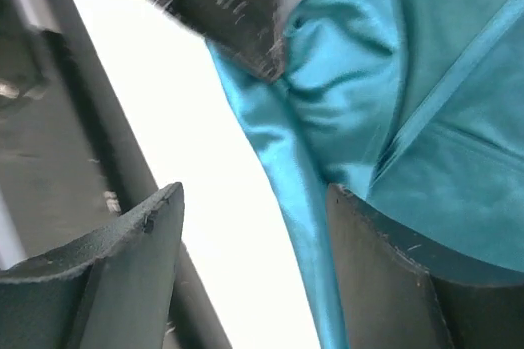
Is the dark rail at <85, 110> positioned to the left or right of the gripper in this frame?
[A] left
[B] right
[A] left
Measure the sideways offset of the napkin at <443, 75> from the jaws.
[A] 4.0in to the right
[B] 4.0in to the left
[A] 4.0in to the right
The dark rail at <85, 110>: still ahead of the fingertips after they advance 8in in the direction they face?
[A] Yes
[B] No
[B] No
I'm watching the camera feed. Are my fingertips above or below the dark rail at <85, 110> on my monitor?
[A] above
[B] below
[B] below
